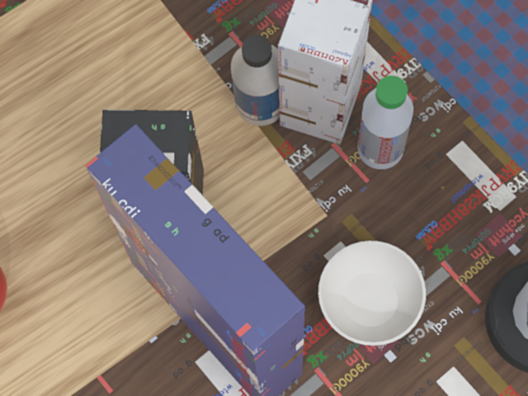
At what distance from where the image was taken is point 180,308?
3.917ft

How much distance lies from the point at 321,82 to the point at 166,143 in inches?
6.44

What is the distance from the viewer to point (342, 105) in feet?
4.018

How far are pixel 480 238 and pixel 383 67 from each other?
0.723 ft

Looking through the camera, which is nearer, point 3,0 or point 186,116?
point 186,116

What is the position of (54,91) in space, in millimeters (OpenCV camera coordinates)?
(-231, -118, 1356)

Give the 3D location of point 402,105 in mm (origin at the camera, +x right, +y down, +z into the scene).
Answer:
(134, -90, 1192)

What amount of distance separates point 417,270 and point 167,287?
26.6cm

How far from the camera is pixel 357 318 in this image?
1.265 metres

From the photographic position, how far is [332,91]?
1203mm

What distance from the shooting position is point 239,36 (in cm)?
137.2

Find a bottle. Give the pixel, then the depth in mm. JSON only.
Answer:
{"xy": [385, 123], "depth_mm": 1206}

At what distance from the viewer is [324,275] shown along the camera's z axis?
4.098 feet

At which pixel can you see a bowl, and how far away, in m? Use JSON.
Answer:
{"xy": [372, 293], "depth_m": 1.273}

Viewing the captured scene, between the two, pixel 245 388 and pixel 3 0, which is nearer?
pixel 245 388

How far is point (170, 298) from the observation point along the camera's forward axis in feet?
3.958

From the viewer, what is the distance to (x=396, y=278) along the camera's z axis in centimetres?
127.3

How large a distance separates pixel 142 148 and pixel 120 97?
363mm
